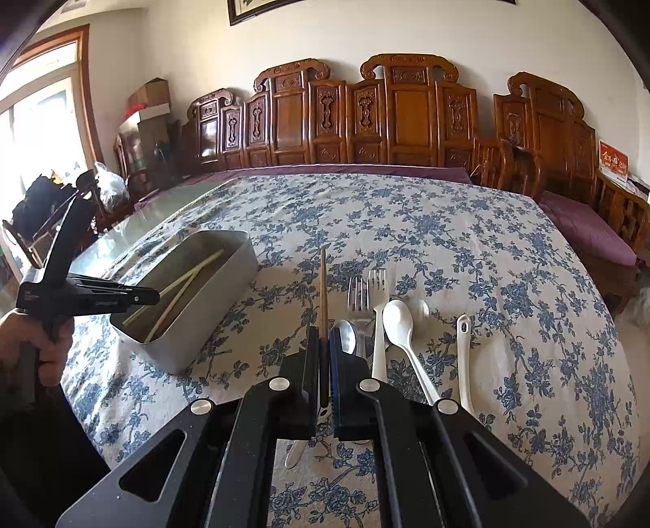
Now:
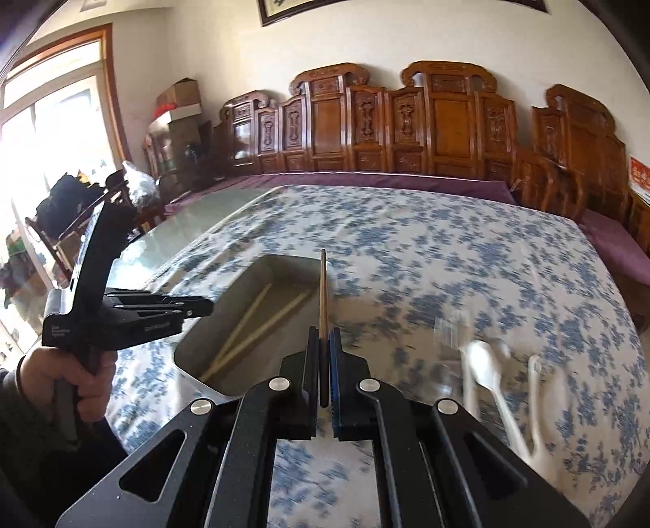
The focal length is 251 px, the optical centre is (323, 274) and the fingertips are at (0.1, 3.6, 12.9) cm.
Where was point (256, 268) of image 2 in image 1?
[190, 243]
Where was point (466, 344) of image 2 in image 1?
[382, 304]
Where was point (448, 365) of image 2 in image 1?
[357, 324]
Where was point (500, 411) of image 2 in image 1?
[417, 373]
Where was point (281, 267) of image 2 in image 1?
[212, 240]
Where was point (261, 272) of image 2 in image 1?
[195, 247]
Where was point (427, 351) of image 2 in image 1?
[339, 312]
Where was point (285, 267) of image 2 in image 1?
[214, 239]
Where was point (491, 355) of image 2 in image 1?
[406, 314]
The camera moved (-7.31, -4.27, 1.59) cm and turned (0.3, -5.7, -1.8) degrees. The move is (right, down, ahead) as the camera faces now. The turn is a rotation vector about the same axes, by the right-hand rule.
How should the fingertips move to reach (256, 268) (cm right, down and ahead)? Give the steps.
Same point in image 1: (190, 243)
Lens distortion: too large to triangulate
Estimated depth: about 35.6 cm
Right of the camera: about -9.8 cm
Down from the camera: about -0.9 cm
Offset = (right, down, depth) - fingertips = (-9.8, -0.9, 35.6) - (0.1, 3.6, 12.9) = (-9.9, -4.5, 22.7) cm
Between the fingers? no
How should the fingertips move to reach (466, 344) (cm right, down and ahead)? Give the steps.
Same point in image 1: (382, 304)
Lens distortion: too large to triangulate
Estimated depth: about 24.4 cm
Right of the camera: about 16.3 cm
Down from the camera: about 8.0 cm
Offset = (right, down, depth) - fingertips = (16.3, 8.0, 24.4) - (0.1, 3.6, 12.9) = (16.2, 4.4, 11.5) cm
Between the fingers? no
